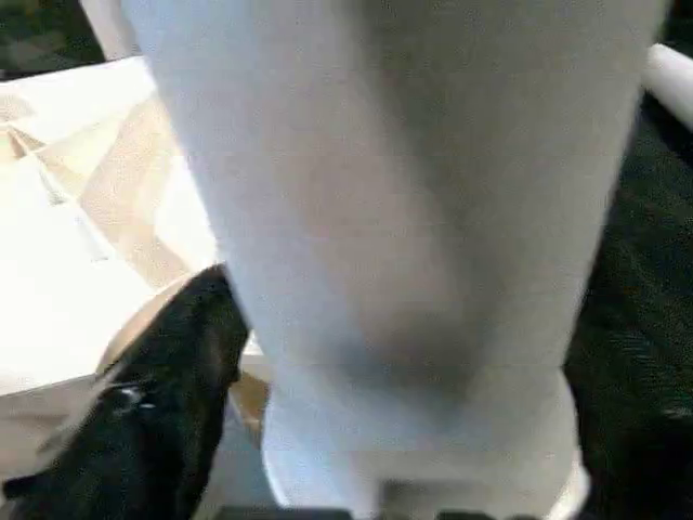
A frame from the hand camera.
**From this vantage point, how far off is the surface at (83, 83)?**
about 43.5 centimetres

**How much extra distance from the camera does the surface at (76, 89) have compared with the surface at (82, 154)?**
about 11.1 centimetres

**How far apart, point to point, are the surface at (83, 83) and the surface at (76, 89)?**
about 1.2 centimetres

